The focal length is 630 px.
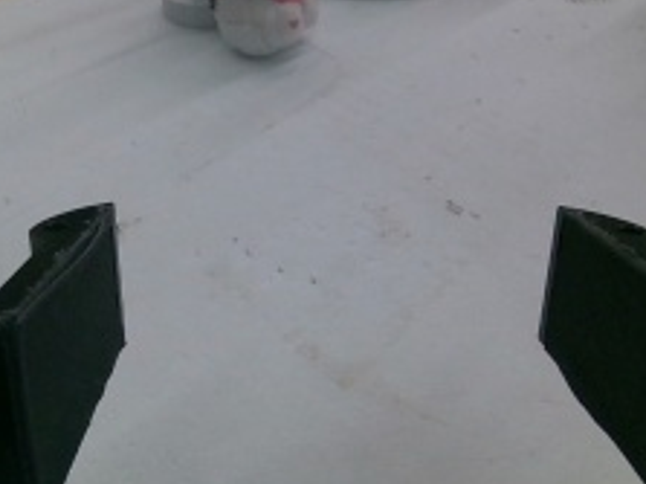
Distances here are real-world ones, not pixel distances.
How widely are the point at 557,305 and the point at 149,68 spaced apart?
297mm

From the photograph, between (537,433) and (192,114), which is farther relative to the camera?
(192,114)

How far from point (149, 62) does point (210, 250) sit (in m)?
0.154

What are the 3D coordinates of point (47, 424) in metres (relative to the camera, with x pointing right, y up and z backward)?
(-0.033, -0.022, -0.074)

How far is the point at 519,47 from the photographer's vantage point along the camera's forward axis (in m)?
0.371

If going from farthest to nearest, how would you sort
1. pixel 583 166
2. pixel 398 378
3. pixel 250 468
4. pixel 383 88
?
pixel 383 88, pixel 583 166, pixel 398 378, pixel 250 468

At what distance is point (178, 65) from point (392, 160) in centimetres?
14.1

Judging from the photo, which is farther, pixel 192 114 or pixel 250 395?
pixel 192 114

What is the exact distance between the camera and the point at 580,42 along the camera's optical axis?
0.375 meters

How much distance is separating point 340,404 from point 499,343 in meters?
0.063

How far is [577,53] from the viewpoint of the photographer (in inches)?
14.44

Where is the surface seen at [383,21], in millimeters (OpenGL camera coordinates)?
(37, 136, -388)

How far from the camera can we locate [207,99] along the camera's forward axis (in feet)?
1.078

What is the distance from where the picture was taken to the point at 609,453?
20.6 centimetres

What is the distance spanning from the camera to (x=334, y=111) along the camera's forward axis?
1.061 feet

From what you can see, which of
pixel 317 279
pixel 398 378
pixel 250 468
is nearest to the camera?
pixel 250 468

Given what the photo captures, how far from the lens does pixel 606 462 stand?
0.204 m

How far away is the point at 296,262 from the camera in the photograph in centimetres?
25.5

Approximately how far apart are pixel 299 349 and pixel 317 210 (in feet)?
0.233

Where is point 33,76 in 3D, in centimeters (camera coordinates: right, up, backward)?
(-16.5, 9.4, -34.0)

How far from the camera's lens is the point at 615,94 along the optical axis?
0.341 meters

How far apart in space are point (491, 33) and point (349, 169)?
0.154 meters

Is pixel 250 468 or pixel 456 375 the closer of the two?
pixel 250 468
